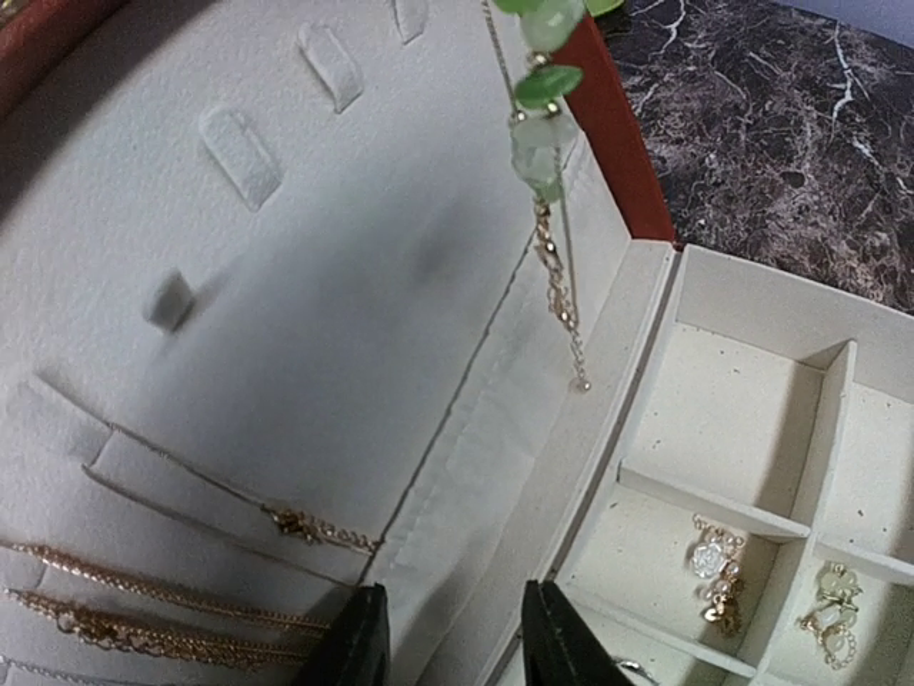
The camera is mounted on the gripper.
> What's the spacing between the jaw tips and the earring at x=711, y=560? Reply in plain English.
Around 13.0 cm, I'd say.
